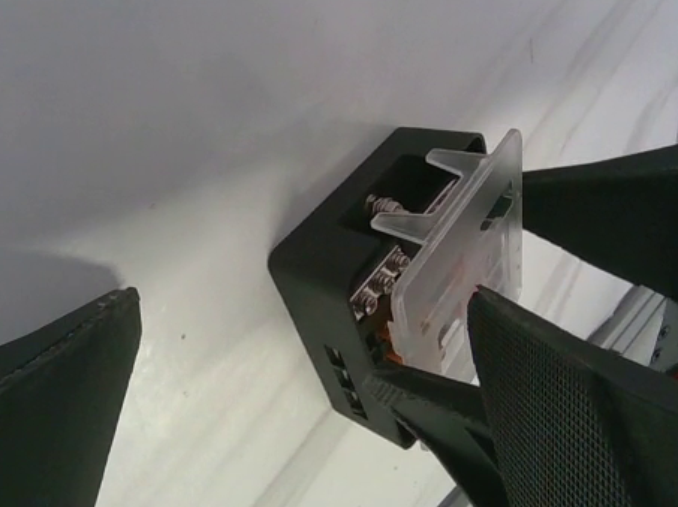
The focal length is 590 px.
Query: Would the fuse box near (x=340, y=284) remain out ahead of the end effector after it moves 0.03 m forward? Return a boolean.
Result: false
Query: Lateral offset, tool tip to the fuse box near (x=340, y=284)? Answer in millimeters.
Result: Maybe 14 mm right.
